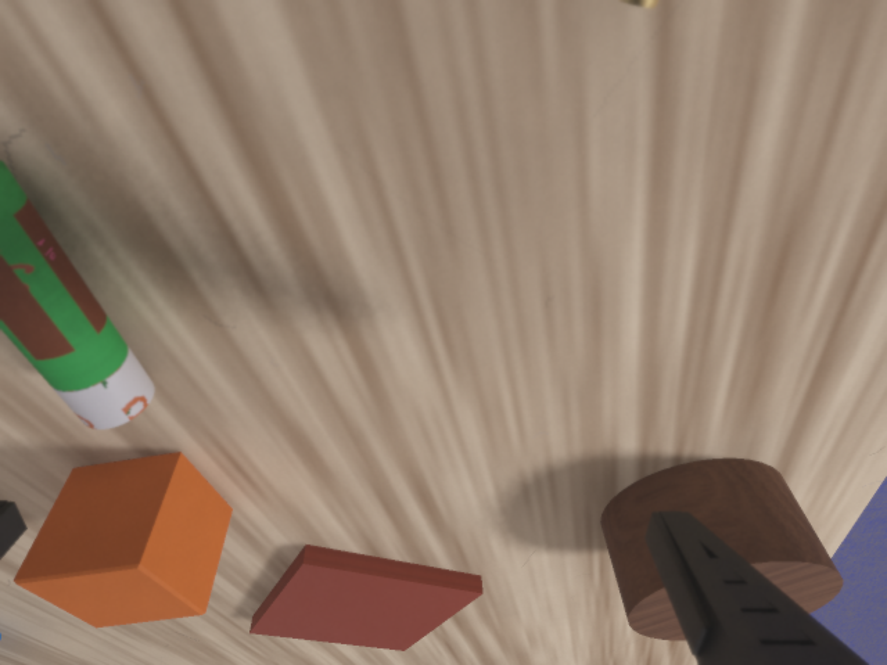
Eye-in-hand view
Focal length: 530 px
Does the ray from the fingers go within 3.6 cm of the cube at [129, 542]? no
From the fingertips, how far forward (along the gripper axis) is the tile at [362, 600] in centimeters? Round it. approx. 6 cm
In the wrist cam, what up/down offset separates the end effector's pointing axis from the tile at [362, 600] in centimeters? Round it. 11 cm down
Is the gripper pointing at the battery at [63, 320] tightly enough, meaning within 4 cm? no
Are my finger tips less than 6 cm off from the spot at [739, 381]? no
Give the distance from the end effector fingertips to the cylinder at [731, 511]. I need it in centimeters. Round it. approx. 11 cm
